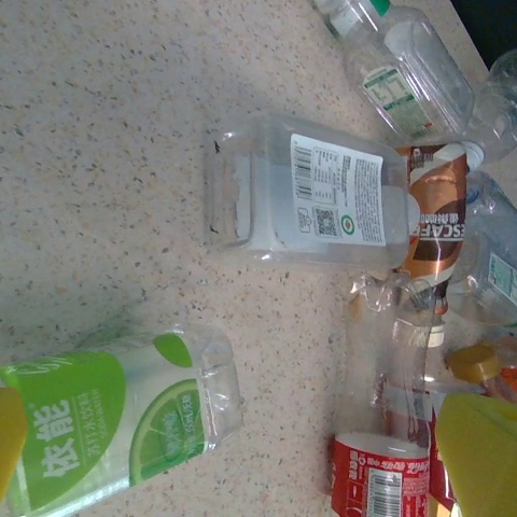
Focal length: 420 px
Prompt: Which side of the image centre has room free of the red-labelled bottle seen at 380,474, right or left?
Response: left

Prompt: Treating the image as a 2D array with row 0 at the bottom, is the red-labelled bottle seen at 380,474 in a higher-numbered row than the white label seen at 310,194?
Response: no

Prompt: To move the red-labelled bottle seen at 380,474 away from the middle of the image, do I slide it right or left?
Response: right

